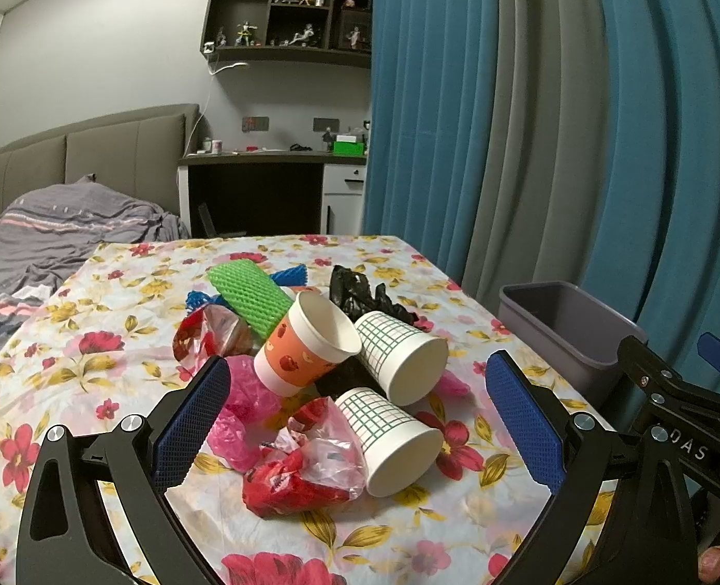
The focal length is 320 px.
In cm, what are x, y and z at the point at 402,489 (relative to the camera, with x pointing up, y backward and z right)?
(-16.0, -21.7, 3.4)

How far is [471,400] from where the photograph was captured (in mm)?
315

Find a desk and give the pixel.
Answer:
(258,168)

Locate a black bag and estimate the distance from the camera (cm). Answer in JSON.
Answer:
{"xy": [362, 293], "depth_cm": 33.8}

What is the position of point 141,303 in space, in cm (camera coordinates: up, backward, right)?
(-2.3, -41.1, -34.5)

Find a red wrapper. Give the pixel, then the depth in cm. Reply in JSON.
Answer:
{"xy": [289, 483], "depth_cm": 17.4}

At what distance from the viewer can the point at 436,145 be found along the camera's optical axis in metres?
0.85

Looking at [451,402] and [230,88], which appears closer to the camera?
[451,402]

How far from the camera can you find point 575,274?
1.765ft

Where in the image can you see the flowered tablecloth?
(77, 355)

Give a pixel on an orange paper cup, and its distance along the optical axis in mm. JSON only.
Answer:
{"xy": [305, 342], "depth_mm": 237}

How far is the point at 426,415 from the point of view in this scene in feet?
0.96

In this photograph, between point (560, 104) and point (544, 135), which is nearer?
point (560, 104)

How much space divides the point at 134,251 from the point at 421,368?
68.1 cm

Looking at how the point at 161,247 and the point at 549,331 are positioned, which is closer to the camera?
the point at 549,331

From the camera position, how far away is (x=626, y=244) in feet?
1.33

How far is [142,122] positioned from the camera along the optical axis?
1.27m

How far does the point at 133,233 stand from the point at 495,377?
1428 mm

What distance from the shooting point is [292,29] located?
1.31 m

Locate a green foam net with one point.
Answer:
(248, 296)

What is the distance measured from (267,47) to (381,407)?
1801 mm

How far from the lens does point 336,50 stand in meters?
1.38

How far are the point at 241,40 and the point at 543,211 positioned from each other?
1.83m
